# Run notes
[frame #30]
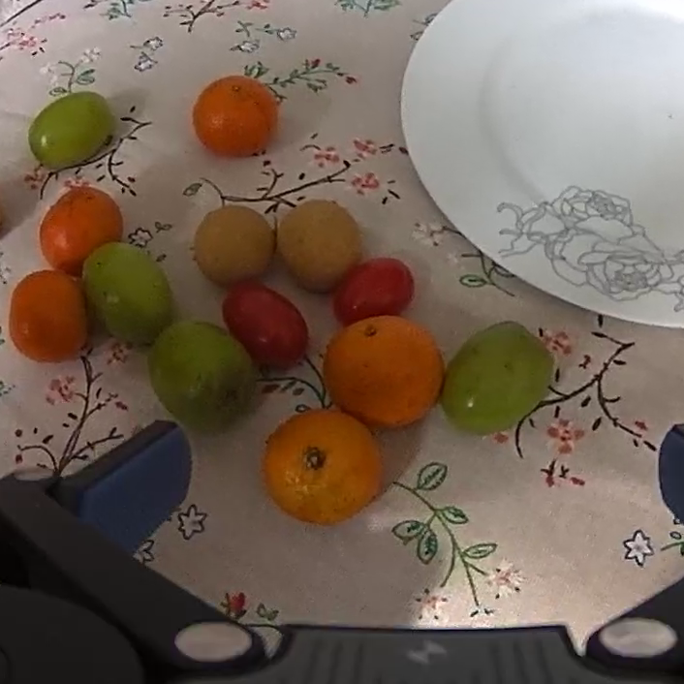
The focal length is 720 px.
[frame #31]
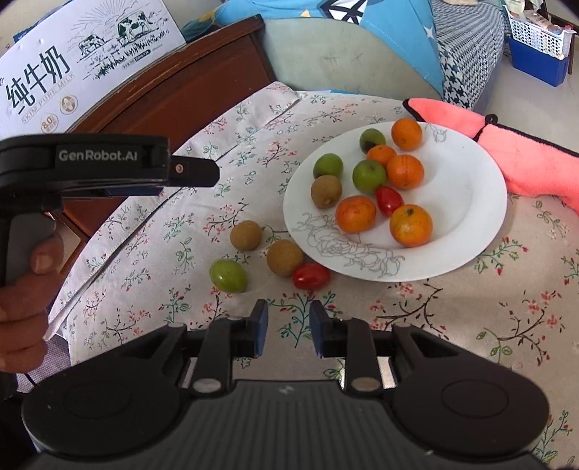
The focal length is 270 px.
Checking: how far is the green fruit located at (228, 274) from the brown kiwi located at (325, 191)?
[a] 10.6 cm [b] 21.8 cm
a

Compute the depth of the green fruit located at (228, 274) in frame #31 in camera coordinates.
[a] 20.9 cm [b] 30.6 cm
a

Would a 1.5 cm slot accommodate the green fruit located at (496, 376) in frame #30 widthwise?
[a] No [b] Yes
a

